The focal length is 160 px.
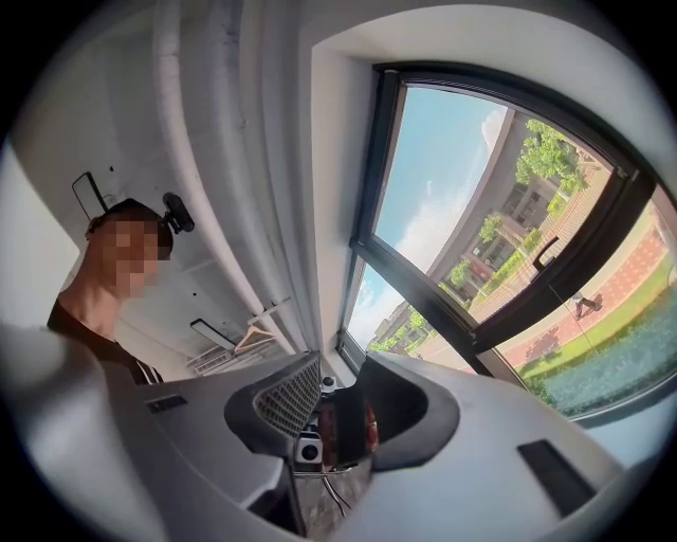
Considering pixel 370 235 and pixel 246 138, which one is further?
pixel 370 235

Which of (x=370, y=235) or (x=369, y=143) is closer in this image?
(x=369, y=143)

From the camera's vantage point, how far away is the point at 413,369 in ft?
0.21

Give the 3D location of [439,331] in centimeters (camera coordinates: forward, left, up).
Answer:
(56.6, -39.5, -22.8)

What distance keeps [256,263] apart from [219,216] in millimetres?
337

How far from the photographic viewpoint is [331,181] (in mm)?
589

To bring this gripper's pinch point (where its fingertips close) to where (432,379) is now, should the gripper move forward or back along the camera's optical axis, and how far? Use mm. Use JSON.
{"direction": "back", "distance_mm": 53}

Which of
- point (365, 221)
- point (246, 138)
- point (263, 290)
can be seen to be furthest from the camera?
point (263, 290)

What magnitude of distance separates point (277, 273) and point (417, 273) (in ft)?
2.75

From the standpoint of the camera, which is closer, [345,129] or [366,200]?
[345,129]

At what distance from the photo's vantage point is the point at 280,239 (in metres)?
0.87

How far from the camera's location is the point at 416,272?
0.65 metres

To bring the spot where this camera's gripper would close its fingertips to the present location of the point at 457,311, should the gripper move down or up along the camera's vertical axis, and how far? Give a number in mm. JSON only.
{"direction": "down", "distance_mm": 89}

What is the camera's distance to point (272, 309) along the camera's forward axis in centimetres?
117.2

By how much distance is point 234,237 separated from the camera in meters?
0.69

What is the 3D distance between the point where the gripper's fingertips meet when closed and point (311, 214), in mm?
626

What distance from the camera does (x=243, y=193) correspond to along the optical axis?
1.902ft

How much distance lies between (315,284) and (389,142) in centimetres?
82.3

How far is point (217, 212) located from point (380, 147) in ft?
2.35

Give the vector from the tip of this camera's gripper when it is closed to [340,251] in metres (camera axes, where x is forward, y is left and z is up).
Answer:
(0.809, 0.001, 0.191)

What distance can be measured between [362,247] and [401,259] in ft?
0.67

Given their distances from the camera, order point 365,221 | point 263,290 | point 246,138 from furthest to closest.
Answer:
point 263,290, point 365,221, point 246,138

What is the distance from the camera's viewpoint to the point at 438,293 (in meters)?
0.59

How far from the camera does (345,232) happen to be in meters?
0.84

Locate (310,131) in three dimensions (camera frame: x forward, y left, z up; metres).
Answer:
(0.409, 0.101, 0.465)

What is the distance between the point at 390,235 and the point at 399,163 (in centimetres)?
30.8

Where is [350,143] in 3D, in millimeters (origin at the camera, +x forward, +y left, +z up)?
(513, -35, 509)
